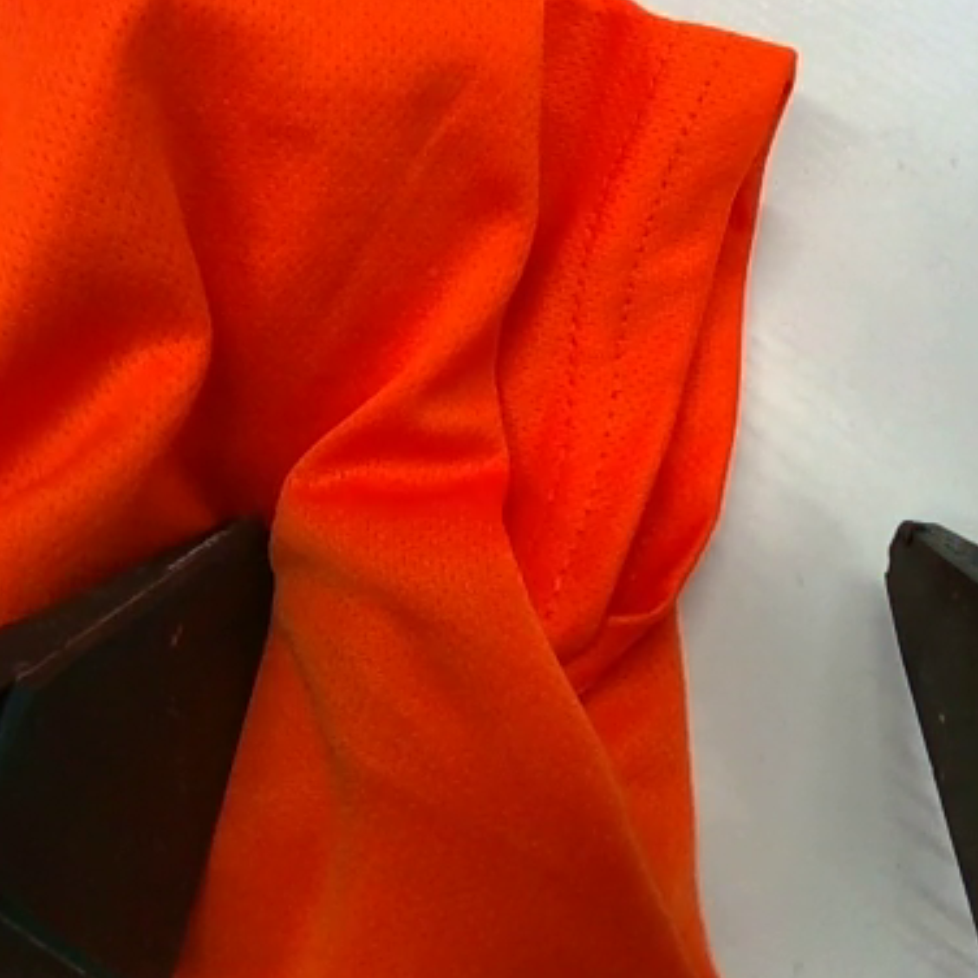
Is 33 millimetres more than the distance from the fingertips to the cloth at (206,172)? (Y/N)
Answer:
N
